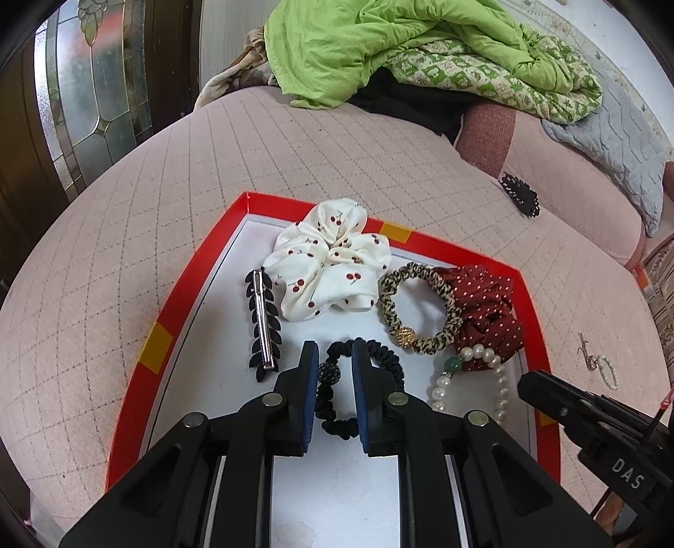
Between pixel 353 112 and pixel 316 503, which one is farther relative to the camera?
pixel 353 112

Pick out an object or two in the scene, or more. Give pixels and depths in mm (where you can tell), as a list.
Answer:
- pink quilted bed cover (126,253): 170 mm
- shallow red-rimmed white tray (190,295): 144 mm
- black ruffled hair tie (375,355)

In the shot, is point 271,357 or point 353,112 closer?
point 271,357

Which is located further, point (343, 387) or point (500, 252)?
point (500, 252)

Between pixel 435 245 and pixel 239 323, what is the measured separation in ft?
0.539

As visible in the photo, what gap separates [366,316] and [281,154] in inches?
9.61

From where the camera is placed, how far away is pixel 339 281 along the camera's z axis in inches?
5.39

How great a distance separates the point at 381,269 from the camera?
0.571 ft

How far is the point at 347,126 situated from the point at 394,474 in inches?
17.95

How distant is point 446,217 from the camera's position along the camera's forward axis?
0.288 meters

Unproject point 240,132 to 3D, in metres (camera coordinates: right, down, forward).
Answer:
(-0.144, -0.213, 0.331)

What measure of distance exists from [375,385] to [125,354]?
0.156 meters

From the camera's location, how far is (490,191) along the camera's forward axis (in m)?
0.391

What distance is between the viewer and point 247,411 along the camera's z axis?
0.231ft

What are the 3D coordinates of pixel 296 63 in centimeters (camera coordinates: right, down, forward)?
(-7.5, -40.2, 37.2)

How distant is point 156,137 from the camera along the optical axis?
1.027ft

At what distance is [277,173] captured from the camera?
277 millimetres

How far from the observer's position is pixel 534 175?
1.444 ft
